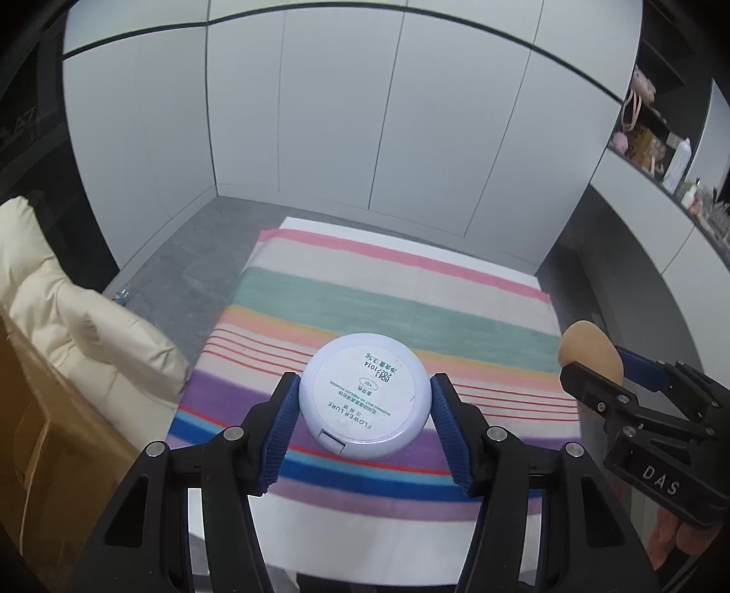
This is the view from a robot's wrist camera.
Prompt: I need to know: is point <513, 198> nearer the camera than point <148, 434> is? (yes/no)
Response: No

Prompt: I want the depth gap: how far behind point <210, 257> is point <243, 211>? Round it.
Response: 23 centimetres

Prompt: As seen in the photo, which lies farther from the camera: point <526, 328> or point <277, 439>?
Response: Point <526, 328>

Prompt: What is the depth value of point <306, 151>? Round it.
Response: 111 centimetres

